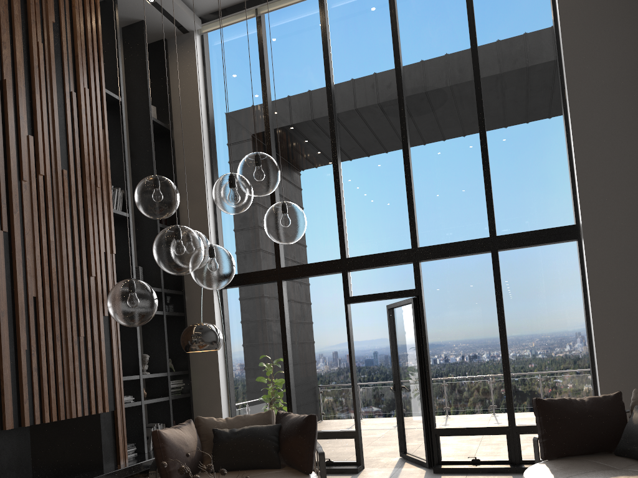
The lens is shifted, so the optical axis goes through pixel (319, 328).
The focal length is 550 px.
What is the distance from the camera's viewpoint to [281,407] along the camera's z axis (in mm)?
6875

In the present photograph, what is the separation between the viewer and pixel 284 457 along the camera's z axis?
4.88 metres

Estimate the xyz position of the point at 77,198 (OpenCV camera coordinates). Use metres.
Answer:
(-2.34, -1.26, 5.28)

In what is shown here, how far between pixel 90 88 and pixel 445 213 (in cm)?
400

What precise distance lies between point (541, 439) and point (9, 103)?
5.25 meters

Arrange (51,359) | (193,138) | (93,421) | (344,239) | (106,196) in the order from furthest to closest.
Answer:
1. (193,138)
2. (344,239)
3. (106,196)
4. (93,421)
5. (51,359)

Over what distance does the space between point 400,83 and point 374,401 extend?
21.4 feet

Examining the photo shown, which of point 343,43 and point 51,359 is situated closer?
point 51,359

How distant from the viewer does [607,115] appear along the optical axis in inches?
213

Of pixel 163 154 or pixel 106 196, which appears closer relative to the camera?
pixel 106 196

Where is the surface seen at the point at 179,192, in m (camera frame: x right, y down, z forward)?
(-1.83, -1.78, 7.15)

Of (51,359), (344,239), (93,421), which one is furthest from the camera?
(344,239)

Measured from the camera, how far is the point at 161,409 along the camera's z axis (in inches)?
260

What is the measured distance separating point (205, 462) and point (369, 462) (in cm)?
247

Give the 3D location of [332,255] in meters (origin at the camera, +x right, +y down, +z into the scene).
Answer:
(0.16, -0.88, 6.67)

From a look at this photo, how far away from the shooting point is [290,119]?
22.7 ft

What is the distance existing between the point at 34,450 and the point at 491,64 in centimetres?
619

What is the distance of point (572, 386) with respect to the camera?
18.7ft

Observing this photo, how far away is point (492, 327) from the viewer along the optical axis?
600 cm

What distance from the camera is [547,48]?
5857 millimetres

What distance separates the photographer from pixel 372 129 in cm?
653

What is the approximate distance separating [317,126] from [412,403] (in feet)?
11.9

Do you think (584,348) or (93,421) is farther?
(584,348)
